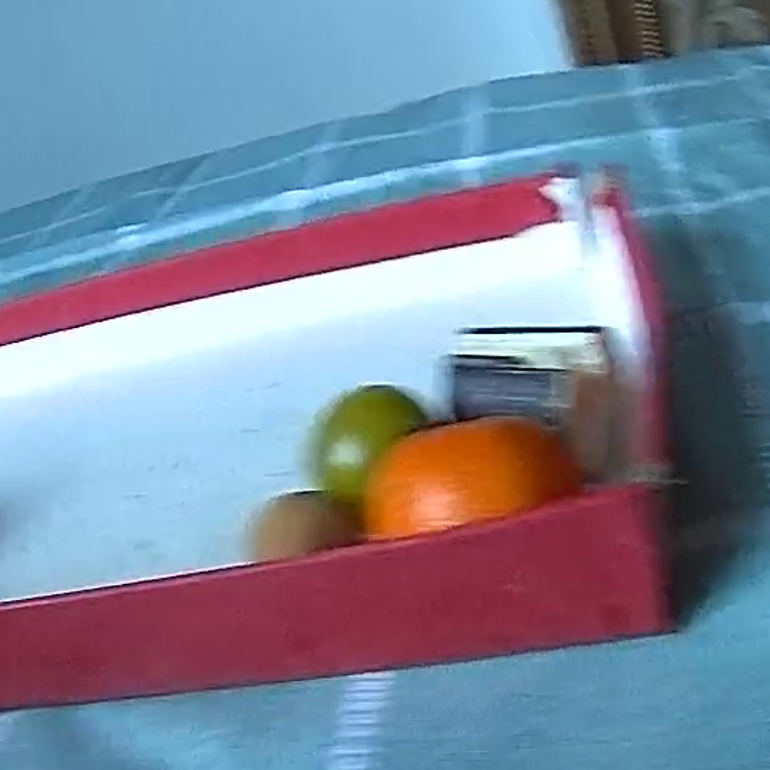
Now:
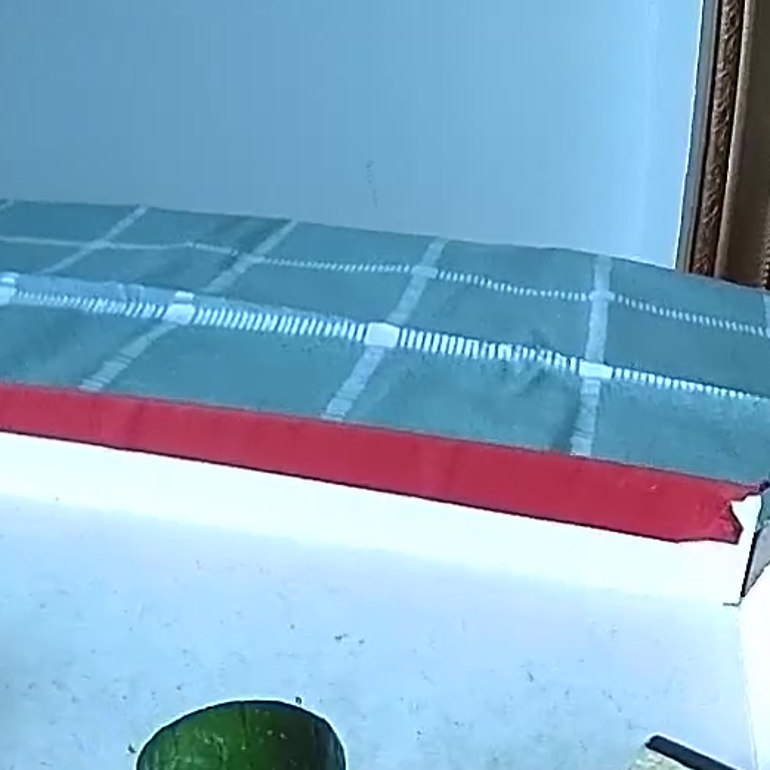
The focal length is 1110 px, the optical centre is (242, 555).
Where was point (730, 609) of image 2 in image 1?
[580, 272]
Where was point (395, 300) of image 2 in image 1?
[303, 173]
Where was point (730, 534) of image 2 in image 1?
[552, 213]
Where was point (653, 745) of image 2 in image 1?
[474, 331]
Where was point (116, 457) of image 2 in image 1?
[81, 332]
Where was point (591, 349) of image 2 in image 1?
[470, 150]
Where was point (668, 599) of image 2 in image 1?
[526, 280]
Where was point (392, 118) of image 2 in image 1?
[285, 44]
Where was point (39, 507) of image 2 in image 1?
[37, 390]
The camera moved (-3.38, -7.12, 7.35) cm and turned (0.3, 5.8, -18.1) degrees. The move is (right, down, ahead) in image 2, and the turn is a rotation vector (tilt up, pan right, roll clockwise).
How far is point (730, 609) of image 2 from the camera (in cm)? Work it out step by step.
Match in image 1: (580, 272)
Lens distortion: too large to triangulate
Estimated depth ≈ 27.6 cm
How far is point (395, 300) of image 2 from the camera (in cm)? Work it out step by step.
Match in image 1: (303, 173)
Lens distortion: too large to triangulate
Estimated depth ≈ 50.0 cm
